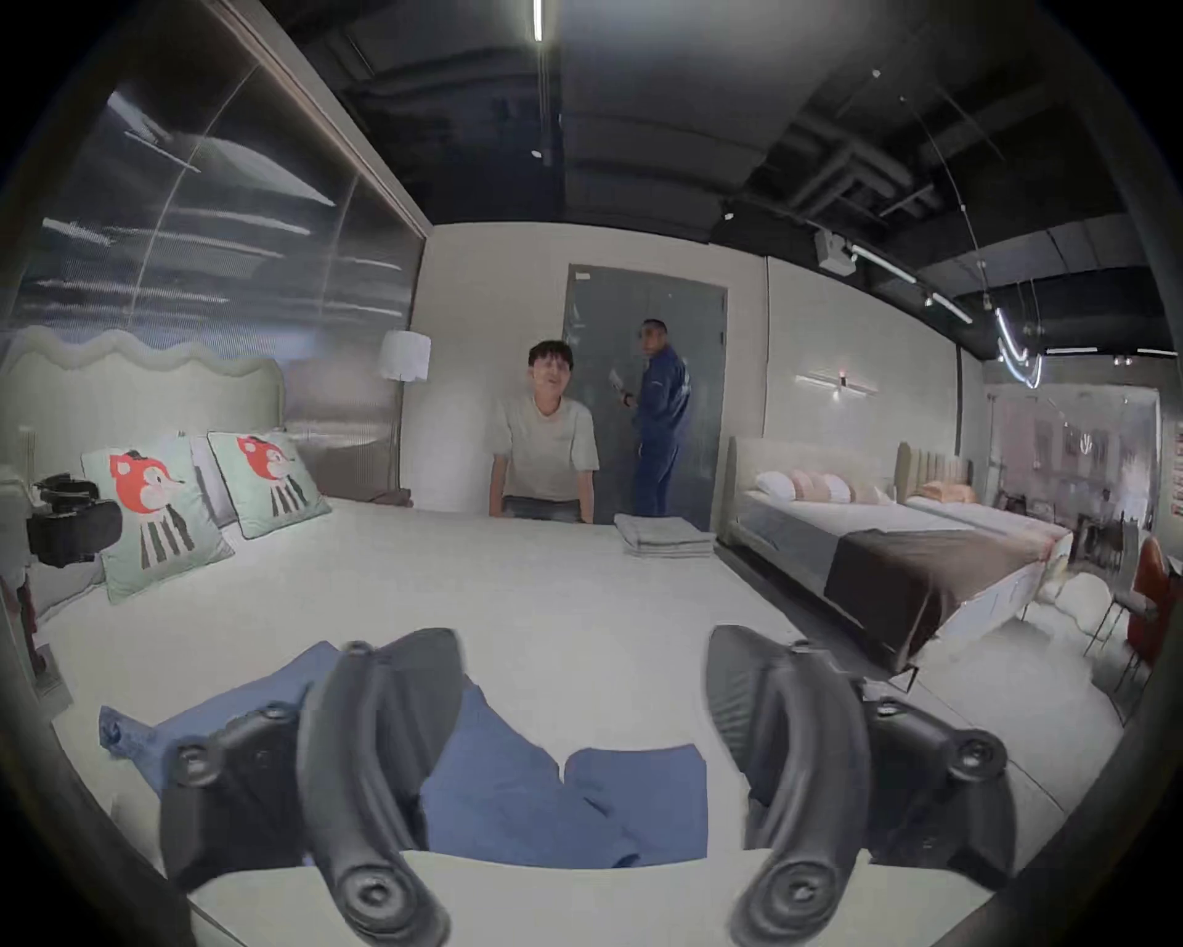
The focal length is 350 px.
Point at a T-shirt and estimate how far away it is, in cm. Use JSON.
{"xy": [544, 449], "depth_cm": 149.3}
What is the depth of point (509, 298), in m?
2.67
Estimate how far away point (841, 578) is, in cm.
139.5
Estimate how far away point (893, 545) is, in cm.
121.9
